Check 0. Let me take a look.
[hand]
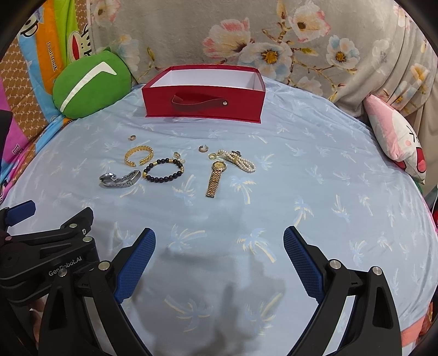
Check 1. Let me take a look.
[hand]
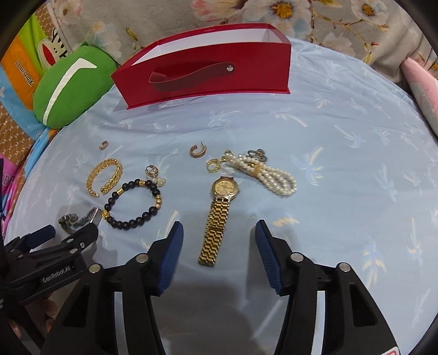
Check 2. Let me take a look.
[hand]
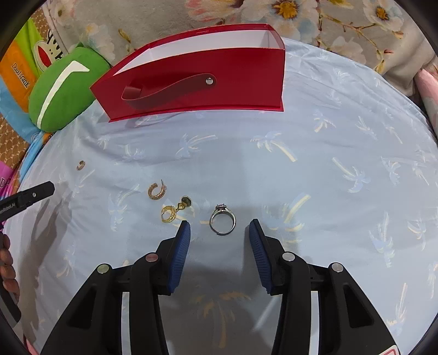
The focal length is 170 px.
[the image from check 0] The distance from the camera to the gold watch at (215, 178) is 272 mm.
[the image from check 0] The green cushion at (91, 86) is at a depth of 429 mm.
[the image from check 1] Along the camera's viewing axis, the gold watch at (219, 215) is 134 mm out.
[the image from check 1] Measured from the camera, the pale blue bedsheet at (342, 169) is 145 mm away.
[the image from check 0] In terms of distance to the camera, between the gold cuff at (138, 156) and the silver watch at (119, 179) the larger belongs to the gold cuff.
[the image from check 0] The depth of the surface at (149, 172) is 278 mm.
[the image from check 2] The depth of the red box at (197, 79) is 189 mm.
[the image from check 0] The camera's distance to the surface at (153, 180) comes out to 261 mm.
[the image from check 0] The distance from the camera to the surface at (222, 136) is 366 mm.
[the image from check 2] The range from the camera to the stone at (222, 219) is 134 mm.
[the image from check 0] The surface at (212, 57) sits 531 mm from the camera.
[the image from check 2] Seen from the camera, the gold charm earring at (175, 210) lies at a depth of 144 mm.
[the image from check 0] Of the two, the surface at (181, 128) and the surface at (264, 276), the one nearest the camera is the surface at (264, 276).
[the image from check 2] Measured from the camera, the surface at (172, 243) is 91 mm away.
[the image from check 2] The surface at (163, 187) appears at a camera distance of 160 mm.
